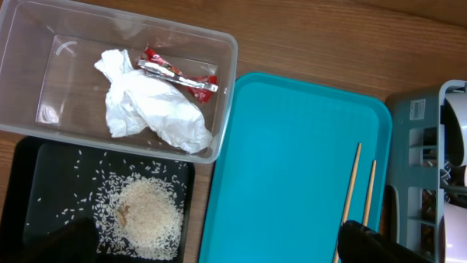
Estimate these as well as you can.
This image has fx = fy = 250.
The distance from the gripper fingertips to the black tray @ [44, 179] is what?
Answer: It's 16.6 in.
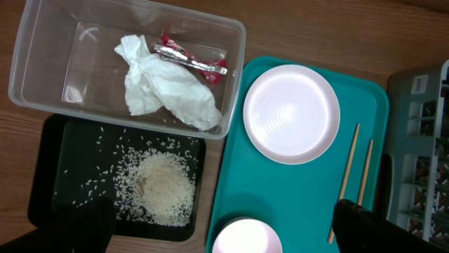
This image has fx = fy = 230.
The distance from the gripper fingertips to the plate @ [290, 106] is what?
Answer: It's 14.9 in.
